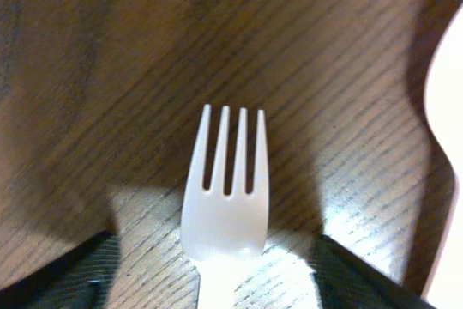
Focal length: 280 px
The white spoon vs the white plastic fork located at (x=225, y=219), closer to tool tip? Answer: the white plastic fork
